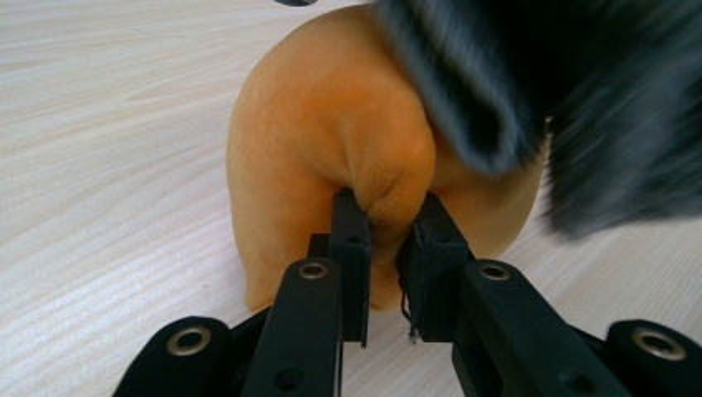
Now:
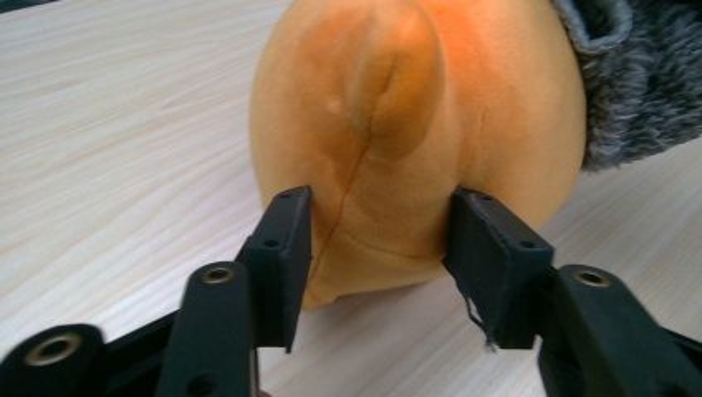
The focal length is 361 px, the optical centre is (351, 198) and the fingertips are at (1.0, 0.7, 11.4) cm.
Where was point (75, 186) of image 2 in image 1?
[28, 172]
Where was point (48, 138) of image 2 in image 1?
[1, 119]
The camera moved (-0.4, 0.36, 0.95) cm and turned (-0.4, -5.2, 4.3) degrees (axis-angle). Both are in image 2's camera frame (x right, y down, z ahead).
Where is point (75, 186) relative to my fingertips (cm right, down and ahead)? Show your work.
Match in image 1: (28, 172)
Lens distortion: small
With the camera's turn undone = (28, 172) rotated by (0.4, 5.2, -4.3) degrees = (82, 193)
Parallax in x = 82 - 75 = 7 px, too small to triangulate
Depth ~ 19.0 cm
Right of the camera ~ -14.7 cm
Down from the camera ~ -0.7 cm
From the fingertips = (right, down, depth) - fingertips = (-14.7, -0.7, 19.0) - (1.0, 0.7, 11.4) = (-15.7, -1.4, 7.6) cm
Between the fingers? no
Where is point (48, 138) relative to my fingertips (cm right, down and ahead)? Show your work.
Match in image 1: (1, 119)
Lens distortion: small
With the camera's turn undone = (1, 119) rotated by (0.4, 5.2, -4.3) degrees = (55, 146)
Parallax in y = 146 - 138 = 8 px, too small to triangulate
Depth ~ 20.8 cm
Right of the camera = (x - centre x) * depth / focal length = (48 - 351) * 20.8 / 361 = -17.5 cm
Down from the camera = (y - centre y) * depth / focal length = (138 - 198) * 20.8 / 361 = -3.5 cm
From the fingertips = (right, down, depth) - fingertips = (-17.5, -3.5, 20.8) - (1.0, 0.7, 11.4) = (-18.5, -4.2, 9.4) cm
Between the fingers? no
